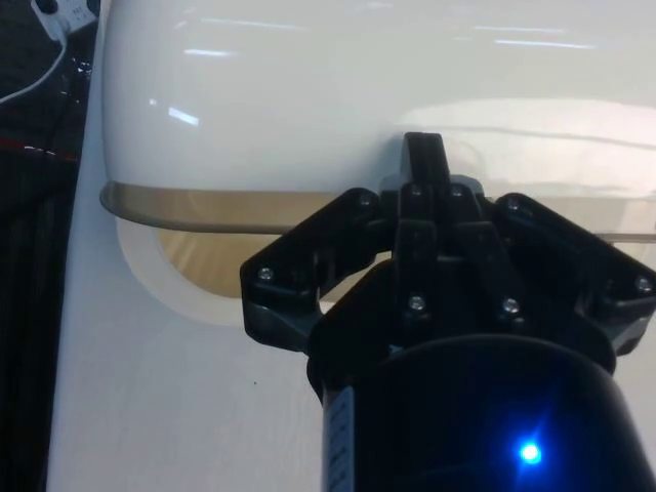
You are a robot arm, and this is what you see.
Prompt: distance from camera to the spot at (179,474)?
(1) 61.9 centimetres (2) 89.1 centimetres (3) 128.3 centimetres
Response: 1

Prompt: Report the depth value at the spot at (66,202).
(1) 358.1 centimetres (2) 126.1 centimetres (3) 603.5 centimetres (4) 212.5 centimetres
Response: 2

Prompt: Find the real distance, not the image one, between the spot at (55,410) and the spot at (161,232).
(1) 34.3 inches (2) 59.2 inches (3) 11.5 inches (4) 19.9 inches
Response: 3

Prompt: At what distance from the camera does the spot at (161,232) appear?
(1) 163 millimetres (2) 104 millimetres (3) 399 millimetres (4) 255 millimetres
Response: 3

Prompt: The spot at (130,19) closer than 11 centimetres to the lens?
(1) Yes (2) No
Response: 2

